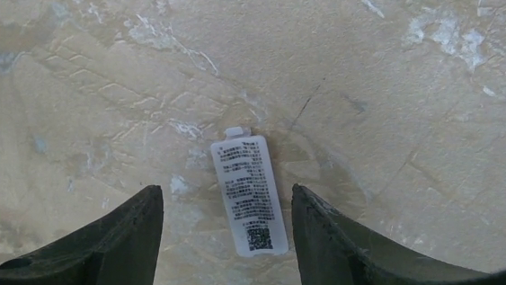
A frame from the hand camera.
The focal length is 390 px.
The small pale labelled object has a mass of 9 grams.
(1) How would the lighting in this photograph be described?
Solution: Dim and subdued
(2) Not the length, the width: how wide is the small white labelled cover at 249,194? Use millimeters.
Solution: Approximately 24 mm.
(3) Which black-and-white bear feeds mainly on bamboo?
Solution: The giant panda
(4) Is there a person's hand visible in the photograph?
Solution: No
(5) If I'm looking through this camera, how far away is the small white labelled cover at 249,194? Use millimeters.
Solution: Approximately 168 mm.
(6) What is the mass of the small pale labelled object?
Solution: The small pale labelled object has a mass of 9 grams.
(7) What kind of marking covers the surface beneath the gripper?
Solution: Pale scuffs and scratches
